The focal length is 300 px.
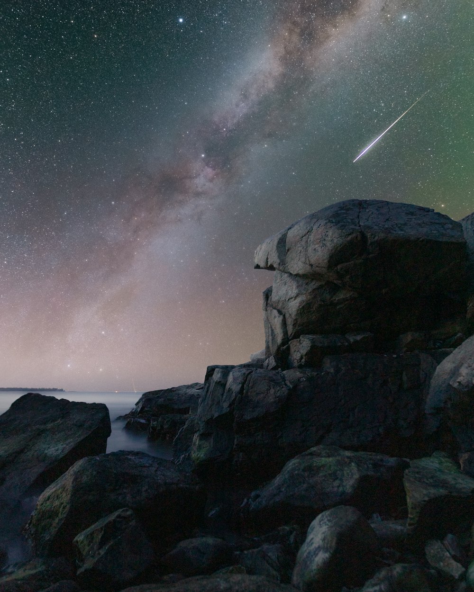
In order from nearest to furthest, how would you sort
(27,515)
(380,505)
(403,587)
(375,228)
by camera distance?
(403,587) → (380,505) → (27,515) → (375,228)

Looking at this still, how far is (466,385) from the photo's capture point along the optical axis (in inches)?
303

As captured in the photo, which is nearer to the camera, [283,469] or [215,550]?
[215,550]

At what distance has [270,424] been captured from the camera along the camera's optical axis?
10648mm

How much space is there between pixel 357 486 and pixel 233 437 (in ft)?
16.7

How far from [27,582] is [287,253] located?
40.6 feet

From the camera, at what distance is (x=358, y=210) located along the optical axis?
11.8m

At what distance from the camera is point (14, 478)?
9.59 m

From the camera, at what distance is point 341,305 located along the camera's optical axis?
471 inches

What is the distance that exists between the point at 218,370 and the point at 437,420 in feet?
26.5

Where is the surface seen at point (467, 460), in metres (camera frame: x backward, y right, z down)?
(-7.36, 5.69, 4.05)

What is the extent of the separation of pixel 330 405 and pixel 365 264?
17.2 ft

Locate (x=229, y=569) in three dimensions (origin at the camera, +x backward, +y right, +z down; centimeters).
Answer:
(-537, -14, 494)

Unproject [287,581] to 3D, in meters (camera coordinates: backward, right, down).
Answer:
(-5.21, 0.88, 4.99)

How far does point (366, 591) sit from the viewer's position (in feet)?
13.9

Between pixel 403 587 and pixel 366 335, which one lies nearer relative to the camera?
pixel 403 587

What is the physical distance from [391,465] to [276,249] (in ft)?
31.2

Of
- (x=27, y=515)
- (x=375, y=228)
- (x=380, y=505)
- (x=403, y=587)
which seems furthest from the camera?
(x=375, y=228)

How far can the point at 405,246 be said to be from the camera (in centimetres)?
1053

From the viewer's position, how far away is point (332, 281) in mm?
12023

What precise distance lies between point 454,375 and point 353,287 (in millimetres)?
4390

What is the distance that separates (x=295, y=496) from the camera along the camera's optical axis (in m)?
7.37
